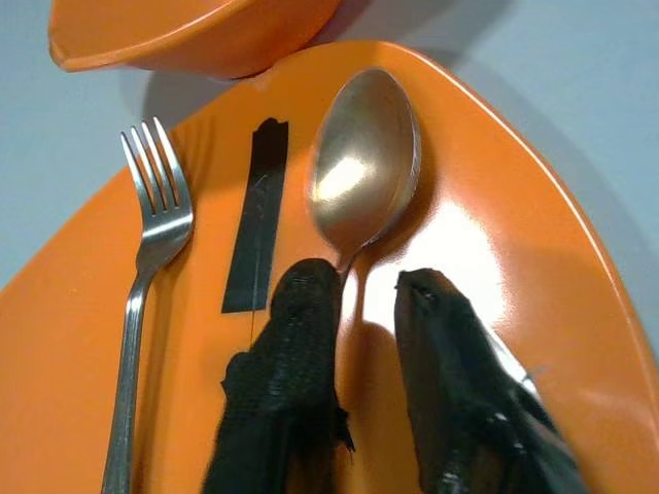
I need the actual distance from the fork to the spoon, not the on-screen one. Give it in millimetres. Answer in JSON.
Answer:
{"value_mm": 93}
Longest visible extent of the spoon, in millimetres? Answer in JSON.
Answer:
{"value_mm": 52}
